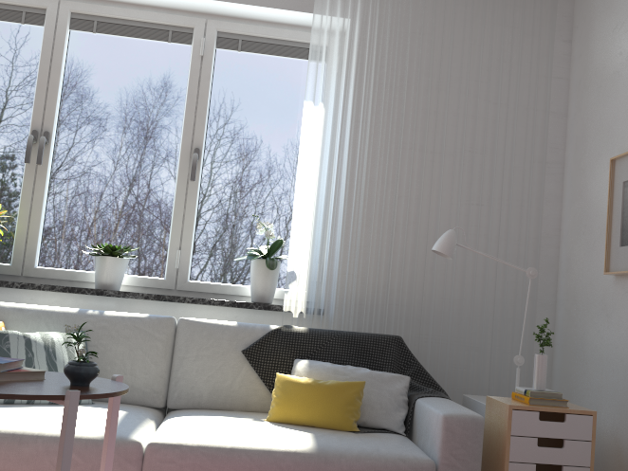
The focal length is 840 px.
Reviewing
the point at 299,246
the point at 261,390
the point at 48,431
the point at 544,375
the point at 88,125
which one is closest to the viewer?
the point at 48,431

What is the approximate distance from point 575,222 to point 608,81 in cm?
72

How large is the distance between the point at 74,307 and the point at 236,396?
3.17 feet

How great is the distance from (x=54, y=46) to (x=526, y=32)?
2.47 metres

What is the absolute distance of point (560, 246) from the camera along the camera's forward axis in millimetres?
4343

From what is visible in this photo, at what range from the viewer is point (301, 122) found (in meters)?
4.54

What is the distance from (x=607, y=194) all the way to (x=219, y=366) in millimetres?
1927

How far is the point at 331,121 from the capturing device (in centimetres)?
424

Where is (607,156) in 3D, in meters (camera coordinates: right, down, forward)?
(1.37, -0.37, 3.84)

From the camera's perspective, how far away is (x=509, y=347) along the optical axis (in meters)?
4.20

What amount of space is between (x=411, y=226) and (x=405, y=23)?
105 cm

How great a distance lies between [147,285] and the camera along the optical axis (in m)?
4.38

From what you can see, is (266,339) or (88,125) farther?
(88,125)

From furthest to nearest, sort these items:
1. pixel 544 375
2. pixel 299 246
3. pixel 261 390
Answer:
pixel 299 246 > pixel 261 390 > pixel 544 375

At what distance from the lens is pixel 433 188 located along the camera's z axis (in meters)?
4.26

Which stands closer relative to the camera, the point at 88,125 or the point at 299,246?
the point at 299,246

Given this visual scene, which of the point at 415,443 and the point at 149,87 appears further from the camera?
the point at 149,87

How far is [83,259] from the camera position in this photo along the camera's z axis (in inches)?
173

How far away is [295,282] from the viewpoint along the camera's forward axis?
4.16 metres

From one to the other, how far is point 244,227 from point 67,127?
1.05 meters

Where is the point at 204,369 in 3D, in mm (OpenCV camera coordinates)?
(-479, 587, 3756)

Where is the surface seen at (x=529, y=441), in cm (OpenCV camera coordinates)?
(81, 77, 314)

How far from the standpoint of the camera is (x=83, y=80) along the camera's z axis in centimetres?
447
